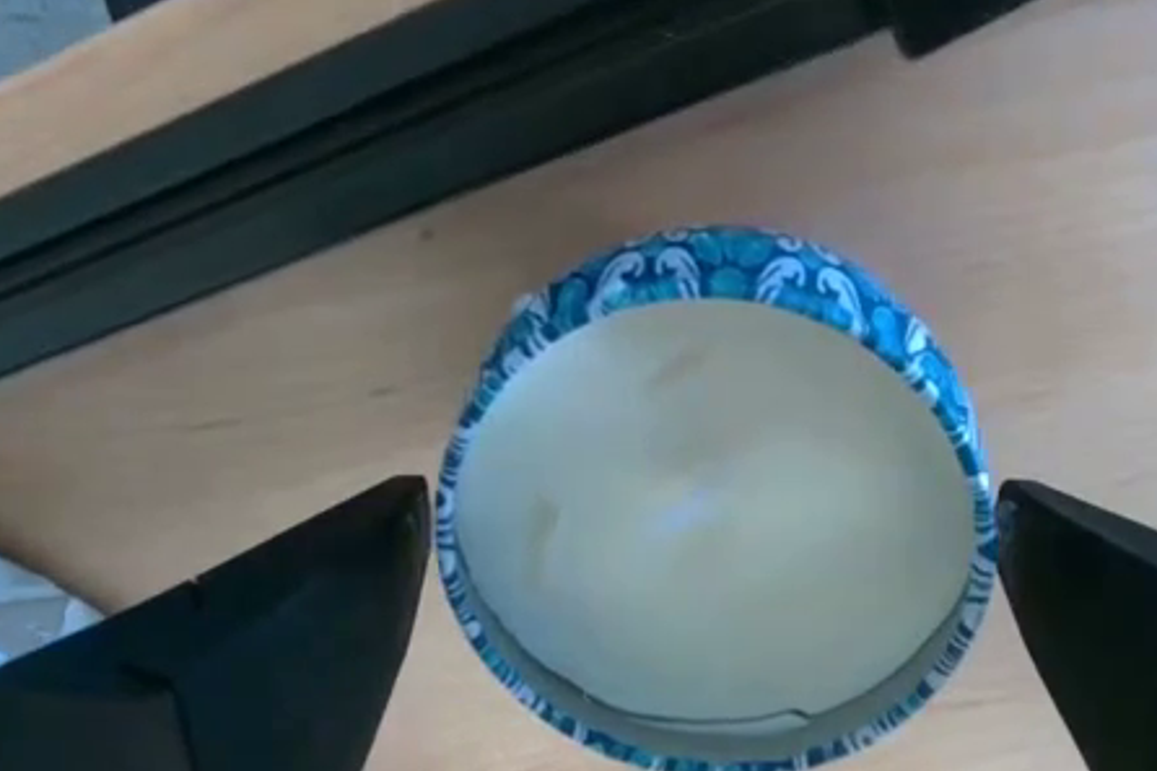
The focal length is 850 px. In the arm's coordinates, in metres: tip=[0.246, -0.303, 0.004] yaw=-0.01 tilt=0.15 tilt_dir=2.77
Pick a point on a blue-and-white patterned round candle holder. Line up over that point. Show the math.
Blue-and-white patterned round candle holder: pixel (709, 504)
Where the gripper would land: (723, 517)
Gap right in the image ≈ -0.001 m
Gap up in the image ≈ 0.009 m
Image right, in the arm's axes = (cos(yaw), sin(yaw)) = (cos(-0.01), sin(-0.01)) = (1.000, -0.010)
Image up, in the arm's axes = (-sin(yaw), cos(yaw)) = (0.010, 1.000)
Move = gap right × image right + gap up × image up = -0.001 × (1.000, -0.010) + 0.009 × (0.010, 1.000) = (-0.001, 0.009) m
Target = tip + move = (0.246, -0.303) + (-0.001, 0.009) = (0.245, -0.294) m
Length of the move = √((-0.001)² + 0.009²) = 0.009 m
Already lined up (within 0.02 m)? 0.009 < 0.02, so yes
